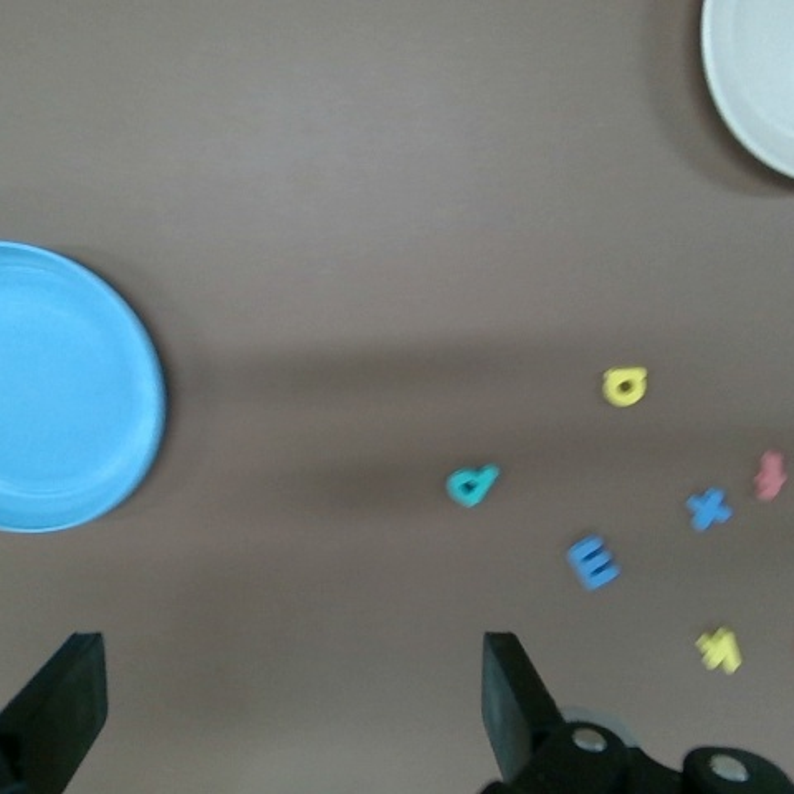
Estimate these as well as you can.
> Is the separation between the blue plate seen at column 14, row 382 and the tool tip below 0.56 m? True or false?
true
